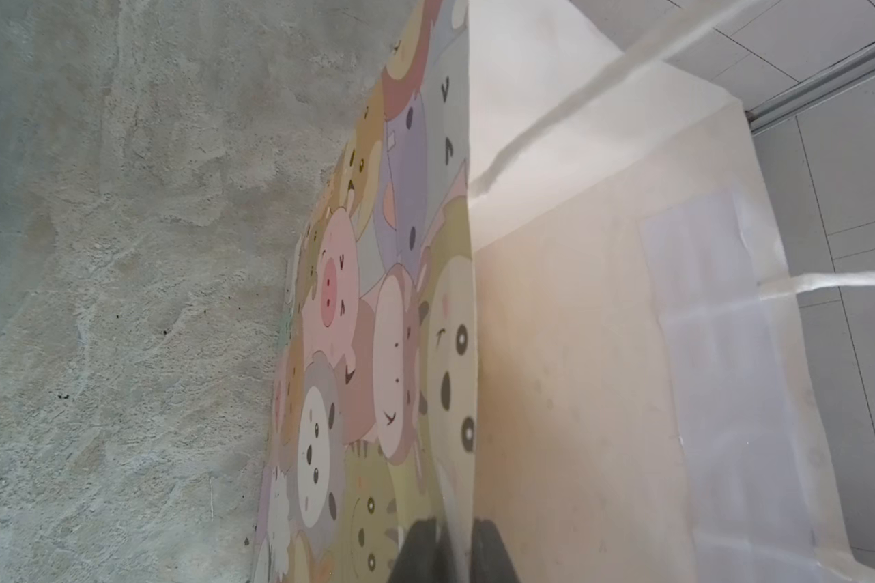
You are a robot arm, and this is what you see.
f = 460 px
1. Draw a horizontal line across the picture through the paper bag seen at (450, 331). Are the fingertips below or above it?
below
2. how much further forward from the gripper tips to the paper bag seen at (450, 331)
1.3 cm
